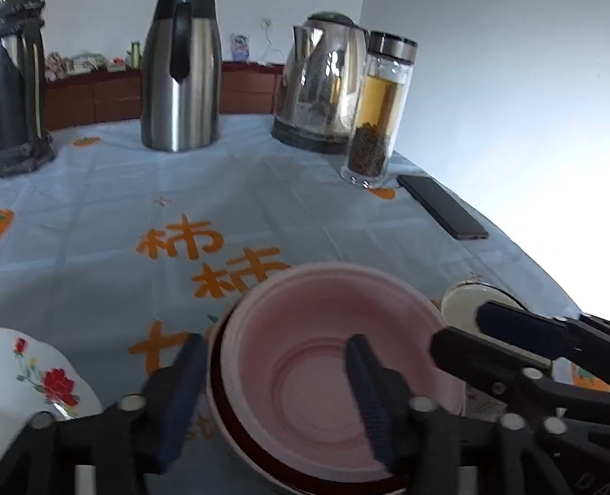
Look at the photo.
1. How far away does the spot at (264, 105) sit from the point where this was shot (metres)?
2.07 meters
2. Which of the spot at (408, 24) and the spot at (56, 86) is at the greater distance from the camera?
The spot at (408, 24)
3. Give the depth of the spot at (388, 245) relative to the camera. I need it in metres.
0.33 meters
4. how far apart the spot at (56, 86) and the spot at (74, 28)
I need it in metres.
0.59 meters
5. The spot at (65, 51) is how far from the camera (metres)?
1.52 meters
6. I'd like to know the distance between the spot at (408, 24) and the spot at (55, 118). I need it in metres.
2.46 meters
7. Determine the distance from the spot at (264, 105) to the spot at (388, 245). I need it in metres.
2.03 meters
